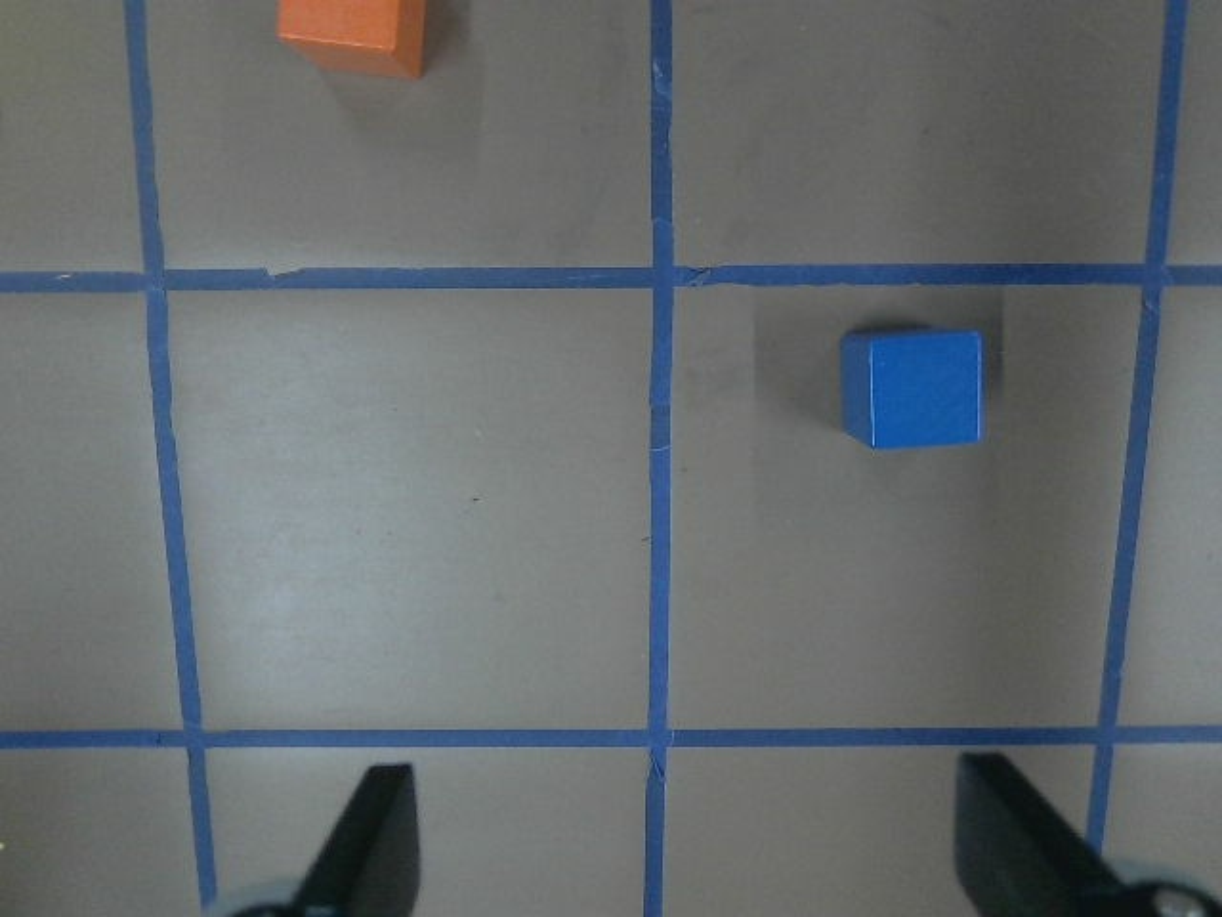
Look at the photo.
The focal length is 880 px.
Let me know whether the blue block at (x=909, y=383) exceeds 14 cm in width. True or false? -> False
